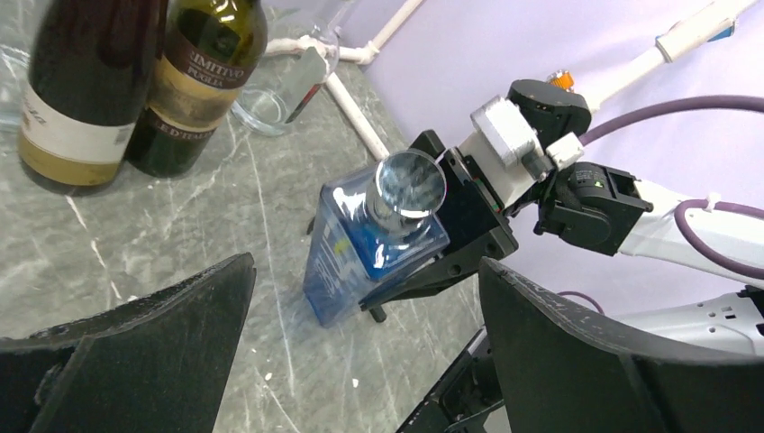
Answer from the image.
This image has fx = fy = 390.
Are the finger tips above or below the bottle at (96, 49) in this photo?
In the photo, the finger tips are below the bottle at (96, 49).

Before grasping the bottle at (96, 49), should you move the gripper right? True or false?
False.

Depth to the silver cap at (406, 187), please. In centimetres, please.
17.7 cm, roughly.

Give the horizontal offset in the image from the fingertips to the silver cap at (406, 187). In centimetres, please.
From here, 1.7 cm to the right.

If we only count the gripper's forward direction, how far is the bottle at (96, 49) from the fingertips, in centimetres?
Roughly 15.5 cm.

